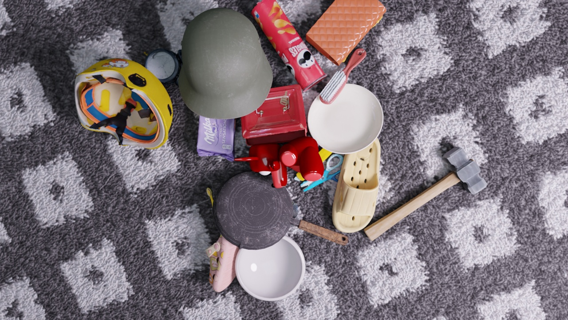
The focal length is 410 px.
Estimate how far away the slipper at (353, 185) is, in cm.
101.3
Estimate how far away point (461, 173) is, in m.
1.009
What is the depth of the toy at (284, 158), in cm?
96.7
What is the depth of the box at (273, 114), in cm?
100.6
